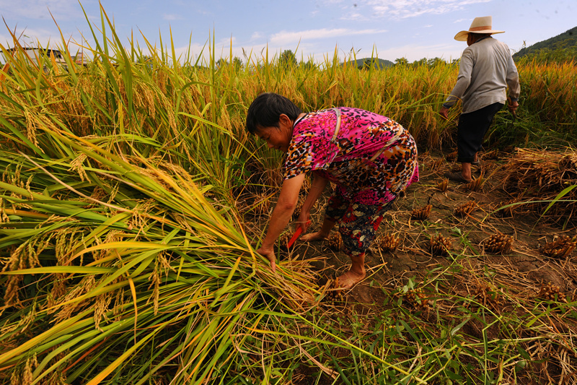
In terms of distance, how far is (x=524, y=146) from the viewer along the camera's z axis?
3195 millimetres

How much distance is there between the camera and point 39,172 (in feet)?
3.30

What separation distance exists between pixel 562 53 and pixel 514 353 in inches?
805

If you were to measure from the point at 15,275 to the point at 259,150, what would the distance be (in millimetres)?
1651

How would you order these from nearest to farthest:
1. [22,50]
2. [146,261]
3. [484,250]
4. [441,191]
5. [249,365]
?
[146,261] → [249,365] → [22,50] → [484,250] → [441,191]

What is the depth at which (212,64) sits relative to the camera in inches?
69.7

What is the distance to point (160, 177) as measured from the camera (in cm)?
112

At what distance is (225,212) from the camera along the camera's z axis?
1.58 metres

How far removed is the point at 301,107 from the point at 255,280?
1.64 metres

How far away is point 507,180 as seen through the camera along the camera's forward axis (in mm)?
2631

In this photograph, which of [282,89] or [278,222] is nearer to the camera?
[278,222]

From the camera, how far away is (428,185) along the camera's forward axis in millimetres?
2805

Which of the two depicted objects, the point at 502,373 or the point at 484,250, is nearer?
the point at 502,373

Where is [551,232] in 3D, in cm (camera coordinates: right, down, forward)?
(225, 34, 213)

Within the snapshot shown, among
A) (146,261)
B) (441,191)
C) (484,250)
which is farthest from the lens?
(441,191)

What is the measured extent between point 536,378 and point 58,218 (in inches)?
83.6

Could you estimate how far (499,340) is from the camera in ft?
3.99

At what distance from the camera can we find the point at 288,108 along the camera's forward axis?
1.30m

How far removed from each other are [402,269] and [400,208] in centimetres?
83

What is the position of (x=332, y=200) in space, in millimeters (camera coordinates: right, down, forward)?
(335, 61, 1921)

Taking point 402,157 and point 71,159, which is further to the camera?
point 402,157

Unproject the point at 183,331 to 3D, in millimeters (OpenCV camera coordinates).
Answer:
(-480, 636, 1143)

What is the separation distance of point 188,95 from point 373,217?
1.39 meters
